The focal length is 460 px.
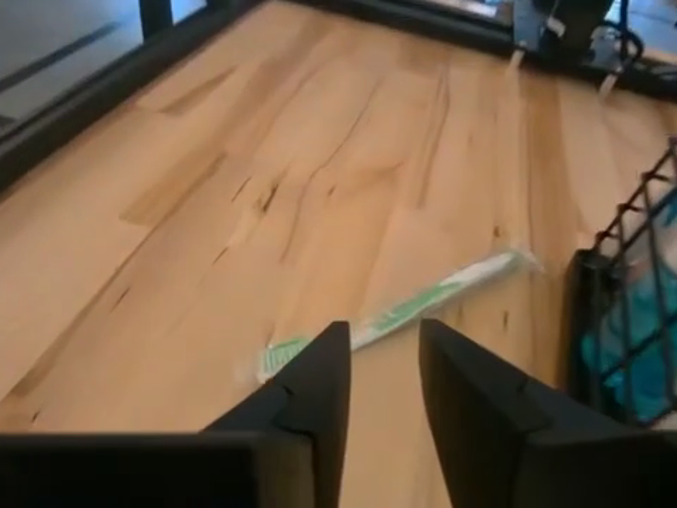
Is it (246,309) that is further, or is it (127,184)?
(127,184)

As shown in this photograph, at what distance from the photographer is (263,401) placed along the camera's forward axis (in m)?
0.066

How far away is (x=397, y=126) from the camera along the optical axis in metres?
0.394

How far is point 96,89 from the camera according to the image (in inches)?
13.43

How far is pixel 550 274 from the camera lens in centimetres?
29.3

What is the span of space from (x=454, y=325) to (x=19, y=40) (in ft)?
8.483

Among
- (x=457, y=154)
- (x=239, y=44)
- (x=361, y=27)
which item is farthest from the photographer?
(x=361, y=27)

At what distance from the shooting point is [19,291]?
0.759 ft

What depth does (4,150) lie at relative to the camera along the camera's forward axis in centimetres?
28.0

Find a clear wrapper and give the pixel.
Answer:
(389, 313)

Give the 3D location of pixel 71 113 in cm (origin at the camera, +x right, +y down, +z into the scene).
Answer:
(-18.7, -9.8, 32.1)

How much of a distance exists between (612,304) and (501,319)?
58 millimetres

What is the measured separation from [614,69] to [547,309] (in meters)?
0.381

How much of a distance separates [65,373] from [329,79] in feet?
1.112

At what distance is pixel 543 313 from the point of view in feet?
0.880

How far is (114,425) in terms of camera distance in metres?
0.193

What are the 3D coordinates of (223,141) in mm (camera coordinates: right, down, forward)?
(-86, -84, 344)

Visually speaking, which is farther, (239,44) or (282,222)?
(239,44)
